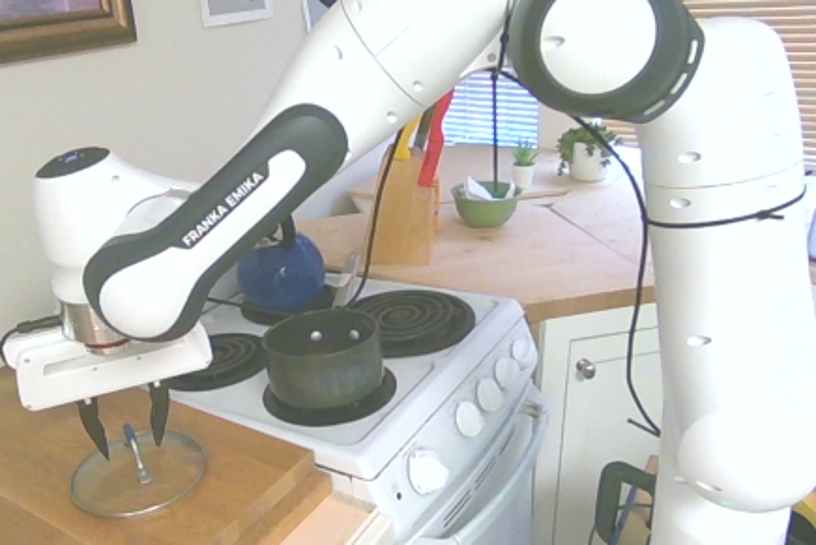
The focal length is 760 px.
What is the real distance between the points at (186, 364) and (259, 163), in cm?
31.9
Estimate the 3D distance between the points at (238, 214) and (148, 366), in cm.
28.3
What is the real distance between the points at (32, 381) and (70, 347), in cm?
5.1
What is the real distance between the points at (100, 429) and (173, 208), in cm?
29.6
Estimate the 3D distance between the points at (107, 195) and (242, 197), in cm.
16.6
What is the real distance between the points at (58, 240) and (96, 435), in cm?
24.7
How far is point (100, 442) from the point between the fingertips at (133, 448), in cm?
4.6
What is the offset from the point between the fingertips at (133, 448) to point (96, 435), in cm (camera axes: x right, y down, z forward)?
-3.1, -2.2, -4.0
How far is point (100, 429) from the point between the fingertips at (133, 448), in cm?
5.7
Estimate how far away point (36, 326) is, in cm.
74.6
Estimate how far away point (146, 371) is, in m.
0.800
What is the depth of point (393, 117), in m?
0.587
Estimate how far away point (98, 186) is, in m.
0.667
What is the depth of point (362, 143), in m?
0.585
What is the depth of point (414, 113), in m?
0.597
